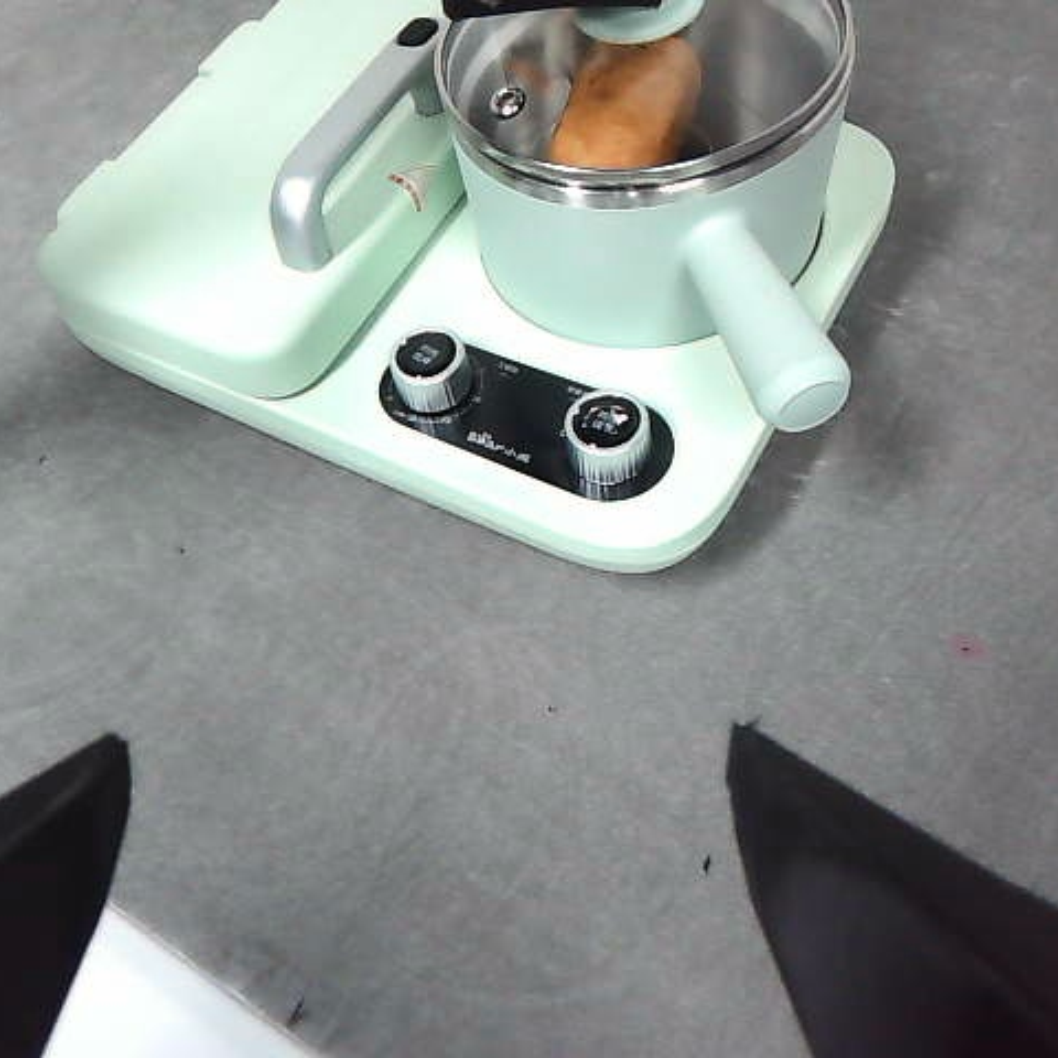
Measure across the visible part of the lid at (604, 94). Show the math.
Real size ≈ 14.8 cm
Edges: (441, 94), (845, 94)
Size in the image = 845 − 441 = 404 px
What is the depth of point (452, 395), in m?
0.42
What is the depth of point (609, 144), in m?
0.39
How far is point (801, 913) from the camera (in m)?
0.10
